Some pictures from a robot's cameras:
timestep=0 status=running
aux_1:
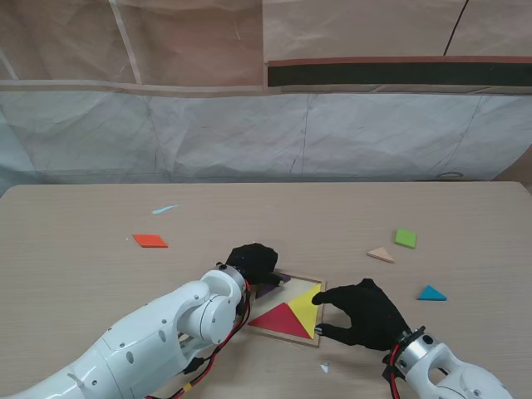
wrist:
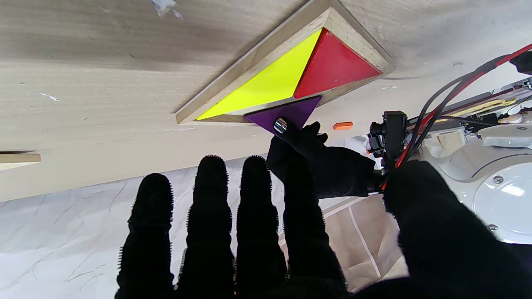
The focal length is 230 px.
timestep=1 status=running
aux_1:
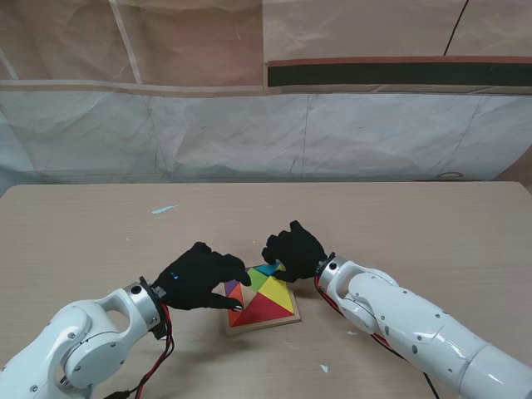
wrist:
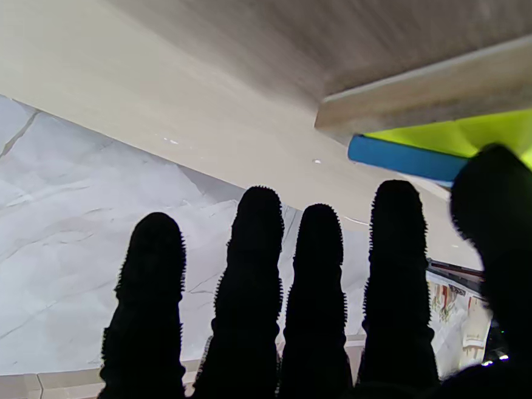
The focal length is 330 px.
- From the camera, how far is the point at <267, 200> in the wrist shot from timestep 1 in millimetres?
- 116 mm.
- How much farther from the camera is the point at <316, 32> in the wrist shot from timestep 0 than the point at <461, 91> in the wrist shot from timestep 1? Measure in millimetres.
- 60 mm.
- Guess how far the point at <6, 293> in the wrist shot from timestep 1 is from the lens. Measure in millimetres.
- 359 mm.
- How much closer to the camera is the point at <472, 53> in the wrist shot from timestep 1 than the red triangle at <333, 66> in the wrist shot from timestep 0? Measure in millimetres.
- 111 mm.
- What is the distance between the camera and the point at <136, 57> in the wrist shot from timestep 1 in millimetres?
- 136 mm.
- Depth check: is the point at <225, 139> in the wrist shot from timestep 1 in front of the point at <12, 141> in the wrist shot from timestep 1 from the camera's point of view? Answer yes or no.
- Yes.
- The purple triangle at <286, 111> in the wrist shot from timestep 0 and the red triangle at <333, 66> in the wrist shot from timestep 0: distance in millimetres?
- 88 mm.
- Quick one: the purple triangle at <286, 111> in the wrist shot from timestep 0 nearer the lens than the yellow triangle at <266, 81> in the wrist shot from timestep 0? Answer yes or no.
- No.
